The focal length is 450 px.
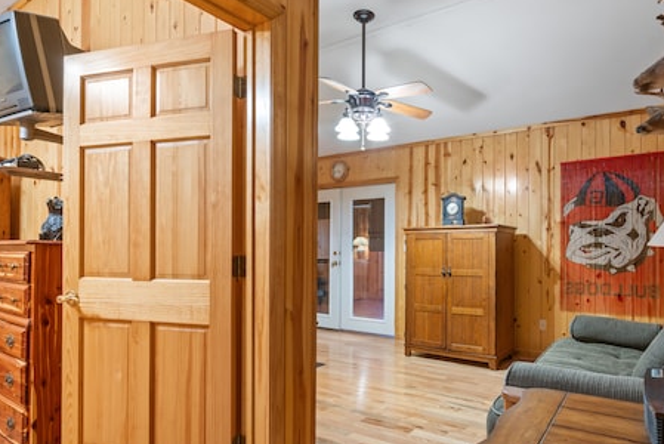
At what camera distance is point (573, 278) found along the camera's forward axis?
436 cm

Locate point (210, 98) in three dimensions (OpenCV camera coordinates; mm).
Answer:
(-484, -496, 1960)

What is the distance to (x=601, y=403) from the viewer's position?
1.14m

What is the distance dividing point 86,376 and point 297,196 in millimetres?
1271

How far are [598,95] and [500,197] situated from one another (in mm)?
1398

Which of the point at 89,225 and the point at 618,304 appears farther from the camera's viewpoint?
the point at 618,304

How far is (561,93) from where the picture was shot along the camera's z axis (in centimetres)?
412

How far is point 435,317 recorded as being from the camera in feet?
15.3

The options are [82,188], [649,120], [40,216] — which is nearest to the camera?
[649,120]

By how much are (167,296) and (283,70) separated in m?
1.05

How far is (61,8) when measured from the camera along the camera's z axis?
3370 mm

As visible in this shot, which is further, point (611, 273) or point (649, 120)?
point (611, 273)

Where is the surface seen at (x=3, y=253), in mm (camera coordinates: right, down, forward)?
(-1735, 184, 2608)

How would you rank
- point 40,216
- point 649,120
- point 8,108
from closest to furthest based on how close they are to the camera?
point 649,120, point 8,108, point 40,216

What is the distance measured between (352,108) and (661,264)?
3.25 m

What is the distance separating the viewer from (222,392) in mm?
1815

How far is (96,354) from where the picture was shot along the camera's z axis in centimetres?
210

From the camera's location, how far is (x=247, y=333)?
5.96ft

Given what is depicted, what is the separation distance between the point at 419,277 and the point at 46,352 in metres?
3.45

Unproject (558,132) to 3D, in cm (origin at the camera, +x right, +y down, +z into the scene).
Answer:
(237, -93, 457)

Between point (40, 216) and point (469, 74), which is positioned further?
point (469, 74)

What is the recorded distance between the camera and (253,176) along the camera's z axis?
1849 millimetres

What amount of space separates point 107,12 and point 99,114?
931 millimetres
